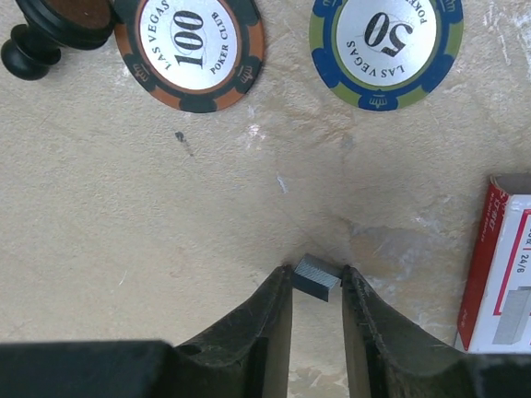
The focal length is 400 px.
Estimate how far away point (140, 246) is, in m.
0.147
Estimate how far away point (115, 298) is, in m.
0.161
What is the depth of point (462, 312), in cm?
15.5
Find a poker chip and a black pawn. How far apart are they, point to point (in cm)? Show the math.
Poker chip: at (385, 41), depth ≈ 10.4 cm
Black pawn: at (70, 23), depth ≈ 9.0 cm
Offset in the image plane ≈ 7.4 cm
Depth offset = 10.4 − 9.0 = 1.4 cm
Straight-line distance = √(offset in the image plane² + depth offset²) = √(7.4² + 1.4²) = 7.5 cm
